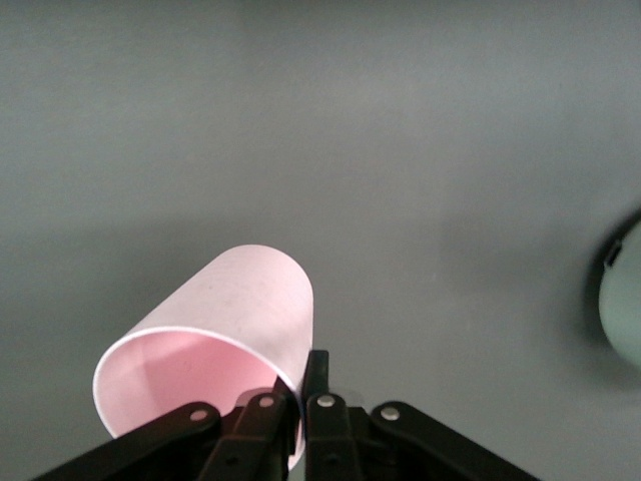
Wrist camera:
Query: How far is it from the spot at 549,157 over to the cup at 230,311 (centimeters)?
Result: 44.3cm
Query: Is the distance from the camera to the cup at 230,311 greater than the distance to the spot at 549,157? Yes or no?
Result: No
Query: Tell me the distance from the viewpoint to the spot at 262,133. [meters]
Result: 0.398m
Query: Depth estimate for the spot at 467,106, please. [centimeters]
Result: 41.3cm
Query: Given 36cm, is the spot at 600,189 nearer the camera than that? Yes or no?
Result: No
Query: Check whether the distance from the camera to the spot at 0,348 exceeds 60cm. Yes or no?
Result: No
